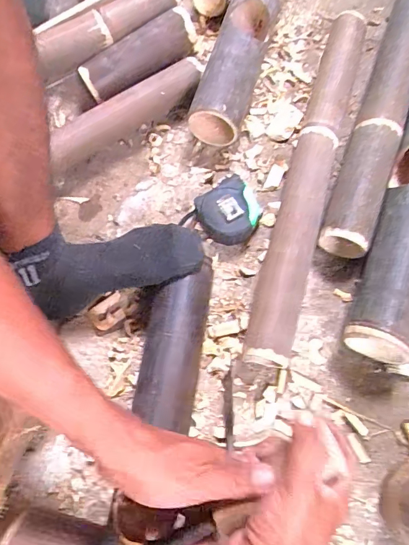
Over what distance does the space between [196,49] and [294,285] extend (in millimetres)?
439

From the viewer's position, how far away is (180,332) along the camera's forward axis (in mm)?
458

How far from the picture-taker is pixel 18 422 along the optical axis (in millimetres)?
432

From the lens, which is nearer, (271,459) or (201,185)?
(271,459)

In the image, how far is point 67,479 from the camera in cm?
48.1

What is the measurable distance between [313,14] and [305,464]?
0.700 m

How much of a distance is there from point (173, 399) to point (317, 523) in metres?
0.180

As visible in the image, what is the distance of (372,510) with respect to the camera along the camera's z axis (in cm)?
45.6

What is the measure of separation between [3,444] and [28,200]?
0.833 feet

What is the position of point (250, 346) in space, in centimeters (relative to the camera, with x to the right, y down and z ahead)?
(5.1, 8.3, 46.1)

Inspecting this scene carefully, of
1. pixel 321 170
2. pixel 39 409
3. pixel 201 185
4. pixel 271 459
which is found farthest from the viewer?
pixel 201 185

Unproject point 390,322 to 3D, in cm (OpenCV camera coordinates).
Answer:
(19.9, 5.3, 44.1)

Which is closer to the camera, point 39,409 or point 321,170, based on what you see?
point 39,409

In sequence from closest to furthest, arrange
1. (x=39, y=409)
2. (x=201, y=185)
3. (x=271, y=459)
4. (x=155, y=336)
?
(x=39, y=409) → (x=271, y=459) → (x=155, y=336) → (x=201, y=185)

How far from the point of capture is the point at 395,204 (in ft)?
1.654

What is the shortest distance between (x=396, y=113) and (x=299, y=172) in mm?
166

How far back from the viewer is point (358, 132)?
1.816ft

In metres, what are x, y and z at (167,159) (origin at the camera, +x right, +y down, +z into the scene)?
(-0.056, -0.169, 0.616)

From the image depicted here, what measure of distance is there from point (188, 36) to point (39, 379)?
55.7 centimetres

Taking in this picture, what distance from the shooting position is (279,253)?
506 millimetres

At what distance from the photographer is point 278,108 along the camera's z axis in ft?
2.068

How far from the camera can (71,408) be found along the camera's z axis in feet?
0.973

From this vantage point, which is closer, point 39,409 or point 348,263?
point 39,409
